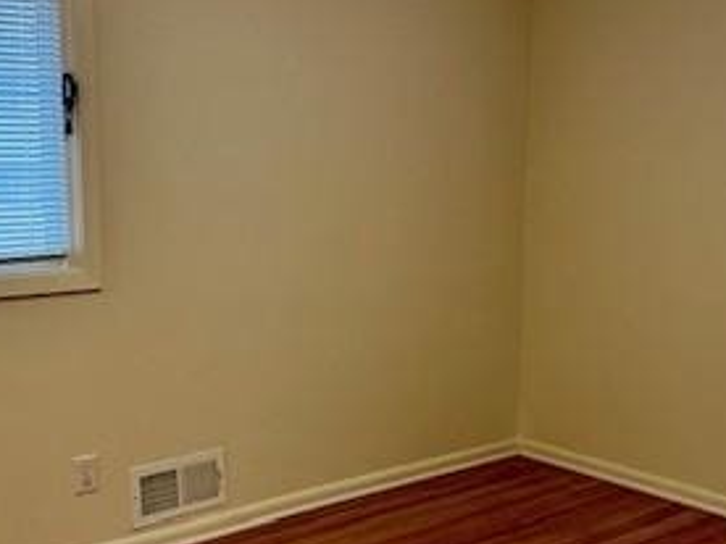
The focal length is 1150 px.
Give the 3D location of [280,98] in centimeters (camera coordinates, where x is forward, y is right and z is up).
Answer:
(406, -29, 60)

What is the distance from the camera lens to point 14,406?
358 centimetres

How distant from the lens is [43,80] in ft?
11.7

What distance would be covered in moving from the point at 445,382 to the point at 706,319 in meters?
1.09

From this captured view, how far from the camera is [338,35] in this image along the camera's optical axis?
4.18 m

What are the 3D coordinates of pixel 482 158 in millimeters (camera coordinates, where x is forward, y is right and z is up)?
(4711, 493, 462)

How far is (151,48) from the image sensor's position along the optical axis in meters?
3.73

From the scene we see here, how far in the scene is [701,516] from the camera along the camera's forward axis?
420 cm

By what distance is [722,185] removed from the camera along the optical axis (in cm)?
415

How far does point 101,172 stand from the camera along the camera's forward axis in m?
3.66

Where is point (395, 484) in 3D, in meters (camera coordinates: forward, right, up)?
(4.57, 0.13, -0.85)

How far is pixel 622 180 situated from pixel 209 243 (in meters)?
1.66

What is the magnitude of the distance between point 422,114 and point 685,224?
1092mm

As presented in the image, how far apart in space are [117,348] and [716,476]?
224 centimetres

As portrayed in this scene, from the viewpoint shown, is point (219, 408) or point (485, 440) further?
point (485, 440)

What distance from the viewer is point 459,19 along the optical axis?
179 inches

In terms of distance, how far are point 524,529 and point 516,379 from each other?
3.32 feet

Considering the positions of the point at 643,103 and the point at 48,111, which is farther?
the point at 643,103

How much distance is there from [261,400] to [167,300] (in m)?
0.55

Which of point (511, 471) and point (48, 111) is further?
point (511, 471)

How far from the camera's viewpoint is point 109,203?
3.70 meters
